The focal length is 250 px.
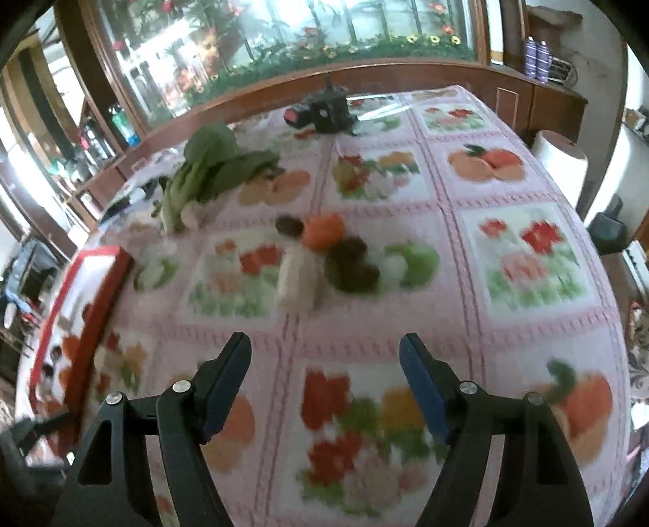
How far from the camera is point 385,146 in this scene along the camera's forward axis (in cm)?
27.9

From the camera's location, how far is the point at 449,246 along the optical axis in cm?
17.3

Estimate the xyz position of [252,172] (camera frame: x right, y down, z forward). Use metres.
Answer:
(-0.091, -0.116, 0.299)

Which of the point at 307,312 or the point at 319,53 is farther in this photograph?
the point at 319,53

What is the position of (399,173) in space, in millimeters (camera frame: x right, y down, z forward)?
(77, -92, 241)

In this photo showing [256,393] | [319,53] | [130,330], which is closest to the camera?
[256,393]

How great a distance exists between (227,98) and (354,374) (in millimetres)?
1236

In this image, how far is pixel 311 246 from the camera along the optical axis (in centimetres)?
18.5

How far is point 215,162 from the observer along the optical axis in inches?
12.46

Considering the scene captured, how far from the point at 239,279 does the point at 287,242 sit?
5.2 centimetres

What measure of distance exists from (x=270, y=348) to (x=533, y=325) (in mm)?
176

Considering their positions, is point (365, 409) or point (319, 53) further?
point (319, 53)

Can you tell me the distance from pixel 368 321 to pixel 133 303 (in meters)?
0.247

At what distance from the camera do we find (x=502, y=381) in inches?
4.23

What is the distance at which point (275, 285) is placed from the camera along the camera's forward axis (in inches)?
7.57

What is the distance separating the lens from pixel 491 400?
0.061 metres

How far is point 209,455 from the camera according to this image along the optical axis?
0.120m

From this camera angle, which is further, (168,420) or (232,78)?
(232,78)

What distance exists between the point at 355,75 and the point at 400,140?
33.07 inches

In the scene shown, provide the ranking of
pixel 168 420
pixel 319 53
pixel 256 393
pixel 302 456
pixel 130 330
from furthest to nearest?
pixel 319 53 > pixel 130 330 > pixel 256 393 > pixel 302 456 > pixel 168 420

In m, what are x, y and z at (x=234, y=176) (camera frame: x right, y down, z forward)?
(-0.117, -0.115, 0.302)

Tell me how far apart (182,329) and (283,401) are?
0.110 metres

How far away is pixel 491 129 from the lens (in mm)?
241
